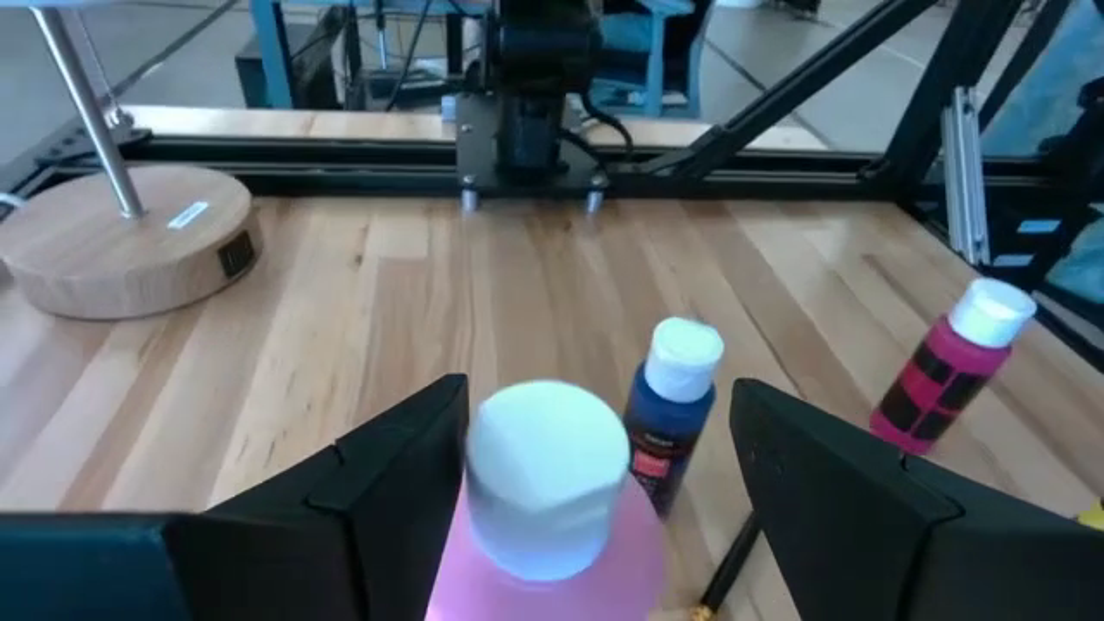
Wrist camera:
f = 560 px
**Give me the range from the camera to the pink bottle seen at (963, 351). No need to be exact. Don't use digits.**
Twenty-six centimetres.

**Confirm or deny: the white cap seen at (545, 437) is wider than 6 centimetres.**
Nope.

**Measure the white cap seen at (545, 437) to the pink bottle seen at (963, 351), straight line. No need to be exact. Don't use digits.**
Twenty-five centimetres.

